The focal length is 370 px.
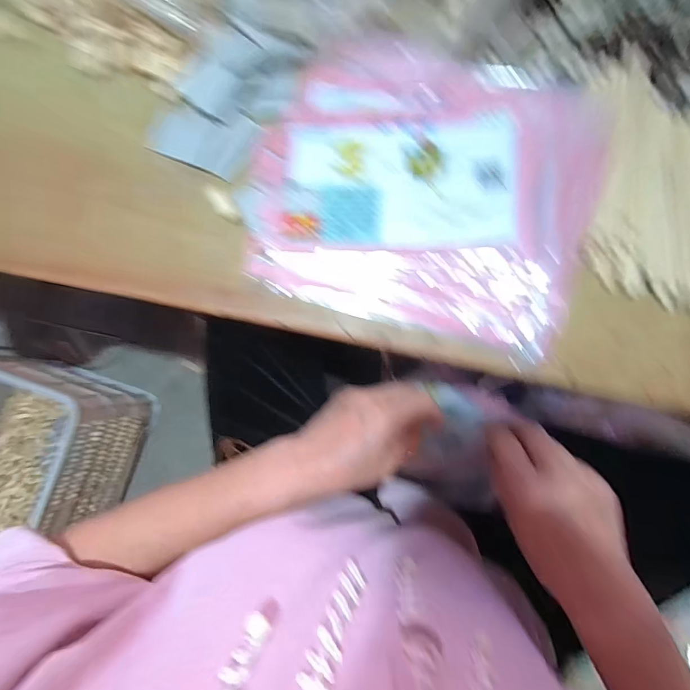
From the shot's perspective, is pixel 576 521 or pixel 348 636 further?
pixel 576 521

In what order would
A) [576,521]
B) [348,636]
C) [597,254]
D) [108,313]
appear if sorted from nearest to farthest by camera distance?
1. [348,636]
2. [576,521]
3. [597,254]
4. [108,313]

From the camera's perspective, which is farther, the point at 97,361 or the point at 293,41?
the point at 97,361

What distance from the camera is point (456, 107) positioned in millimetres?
330

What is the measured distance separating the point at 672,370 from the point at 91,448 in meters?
1.046

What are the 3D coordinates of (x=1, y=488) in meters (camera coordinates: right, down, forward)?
(-0.948, 0.398, 1.036)

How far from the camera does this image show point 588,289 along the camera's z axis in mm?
310

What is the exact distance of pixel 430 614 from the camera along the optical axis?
235mm

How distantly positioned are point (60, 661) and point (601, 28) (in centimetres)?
56.8

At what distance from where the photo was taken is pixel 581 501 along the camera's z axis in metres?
0.271

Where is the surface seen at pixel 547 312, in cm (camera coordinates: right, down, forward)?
(16.4, -2.6, 30.3)

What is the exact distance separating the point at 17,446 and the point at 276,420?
104.9 centimetres

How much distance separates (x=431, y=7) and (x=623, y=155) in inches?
8.43

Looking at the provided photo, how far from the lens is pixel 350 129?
341 mm

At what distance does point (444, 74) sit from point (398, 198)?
0.395ft

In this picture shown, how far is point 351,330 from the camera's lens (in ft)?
1.062

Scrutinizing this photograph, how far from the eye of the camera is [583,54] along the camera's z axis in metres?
0.324

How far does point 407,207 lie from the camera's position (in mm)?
328

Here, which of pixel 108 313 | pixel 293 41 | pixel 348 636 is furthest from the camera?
pixel 108 313

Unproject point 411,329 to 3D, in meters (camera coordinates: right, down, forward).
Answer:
(0.057, -0.013, 0.320)

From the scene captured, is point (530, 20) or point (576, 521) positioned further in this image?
point (530, 20)

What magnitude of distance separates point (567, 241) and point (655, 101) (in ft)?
0.464

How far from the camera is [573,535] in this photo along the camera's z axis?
26.9 centimetres
